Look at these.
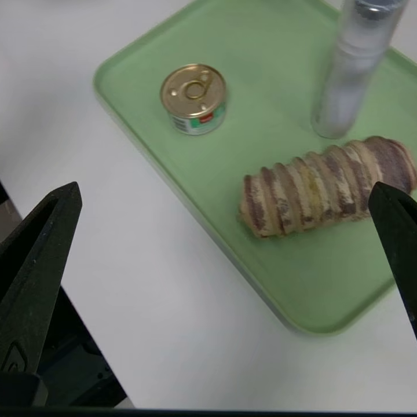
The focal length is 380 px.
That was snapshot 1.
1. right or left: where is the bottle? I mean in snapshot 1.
right
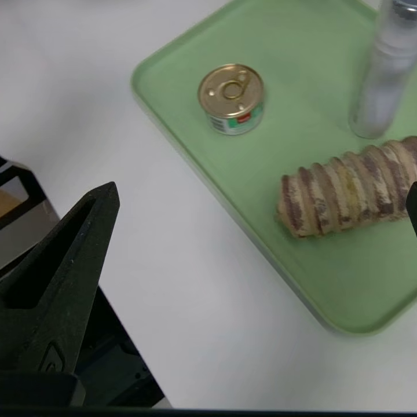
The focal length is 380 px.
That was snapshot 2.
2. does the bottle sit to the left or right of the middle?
right
